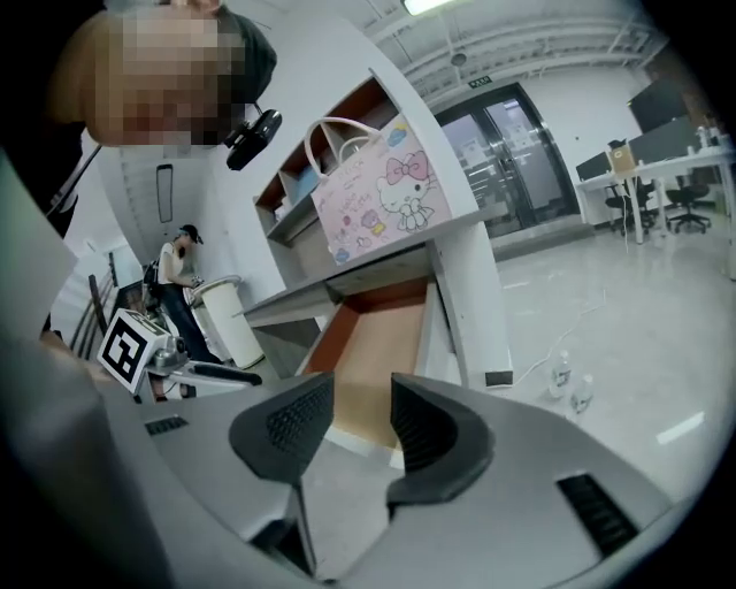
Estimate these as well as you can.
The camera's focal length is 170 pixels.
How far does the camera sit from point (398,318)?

300 mm

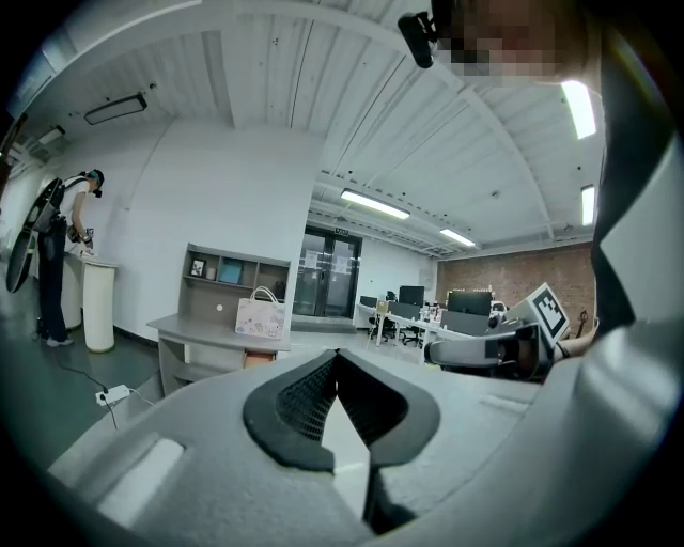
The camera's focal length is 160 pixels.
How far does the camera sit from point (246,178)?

1298 mm

